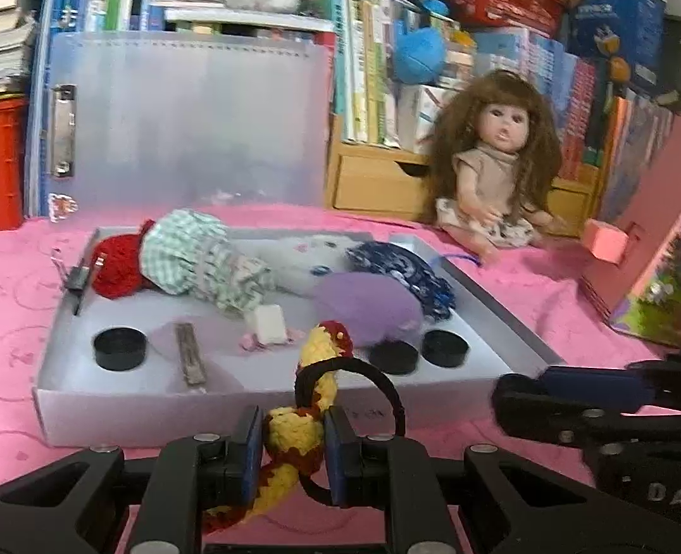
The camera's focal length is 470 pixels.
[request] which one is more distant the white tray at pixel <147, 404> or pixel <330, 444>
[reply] the white tray at pixel <147, 404>
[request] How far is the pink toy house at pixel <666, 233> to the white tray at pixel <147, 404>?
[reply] 45.0 centimeters
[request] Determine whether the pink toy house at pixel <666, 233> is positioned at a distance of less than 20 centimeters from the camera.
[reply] no
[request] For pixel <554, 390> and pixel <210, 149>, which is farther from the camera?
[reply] pixel <210, 149>
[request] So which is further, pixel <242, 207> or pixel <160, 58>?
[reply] pixel <242, 207>
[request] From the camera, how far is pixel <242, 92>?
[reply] 49.1 centimeters
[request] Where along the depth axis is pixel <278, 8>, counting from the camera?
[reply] 49.8 centimeters
